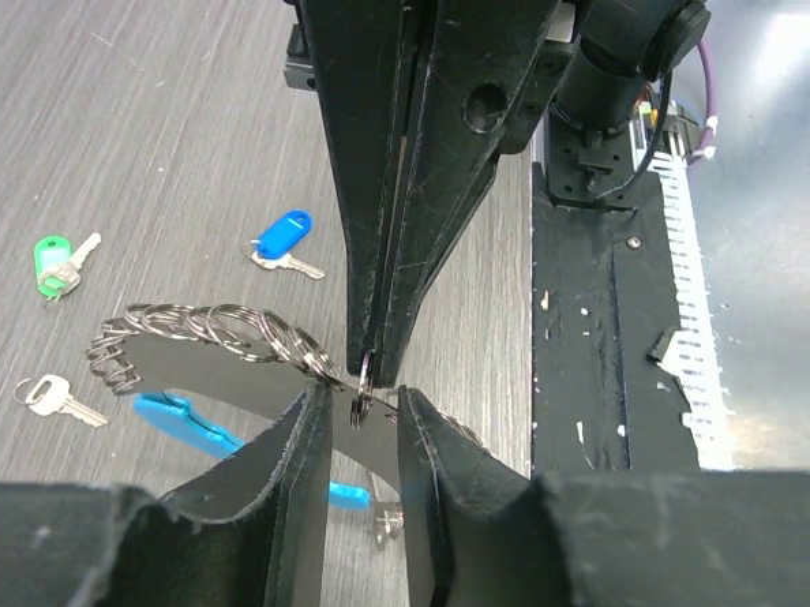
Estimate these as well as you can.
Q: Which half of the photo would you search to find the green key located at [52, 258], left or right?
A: Left
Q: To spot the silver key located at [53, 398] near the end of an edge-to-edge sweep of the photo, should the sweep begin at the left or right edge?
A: Right
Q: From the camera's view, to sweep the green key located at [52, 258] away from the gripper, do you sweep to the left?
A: Yes
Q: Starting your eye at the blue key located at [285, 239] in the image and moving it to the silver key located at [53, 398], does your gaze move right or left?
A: Left
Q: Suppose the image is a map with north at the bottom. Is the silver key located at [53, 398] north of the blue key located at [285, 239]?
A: Yes
